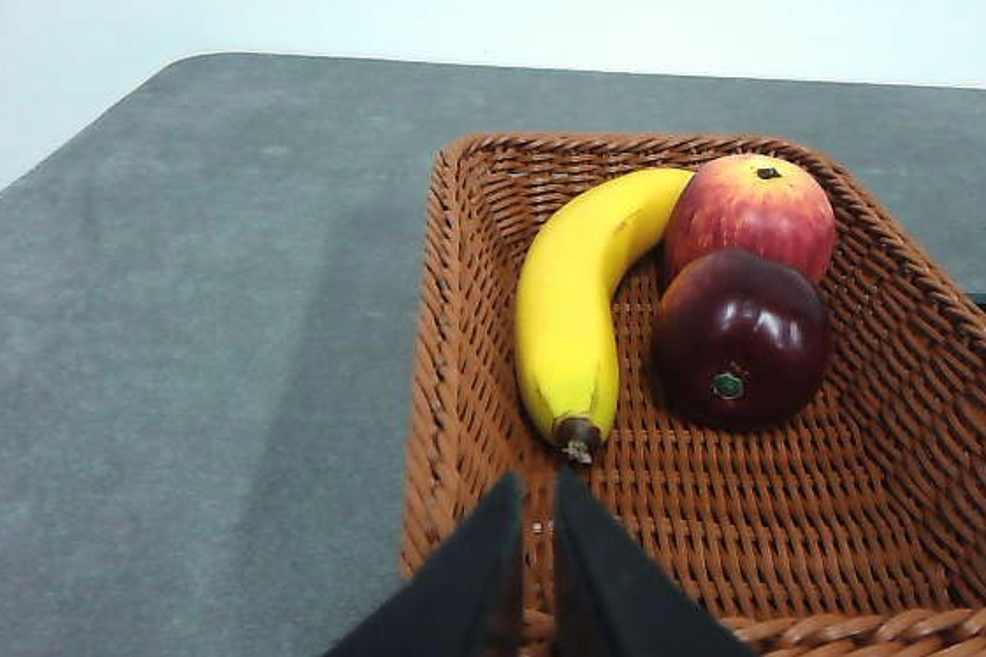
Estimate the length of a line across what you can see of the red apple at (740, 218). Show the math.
Real size ≈ 6.7 cm
Edges: (670, 218), (833, 218)
Size in the image = 833 − 670 = 163 px
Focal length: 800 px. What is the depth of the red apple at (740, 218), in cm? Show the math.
Depth = focal length × real size ÷ size in the image = 800 × 6.7 ÷ 163 = 32.9 cm
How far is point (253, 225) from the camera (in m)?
0.44
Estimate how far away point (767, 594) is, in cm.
23.8
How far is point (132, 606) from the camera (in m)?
0.23
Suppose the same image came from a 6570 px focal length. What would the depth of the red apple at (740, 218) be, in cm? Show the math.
Depth = focal length × real size ÷ size in the image = 6570 × 6.7 ÷ 163 = 270.1 cm
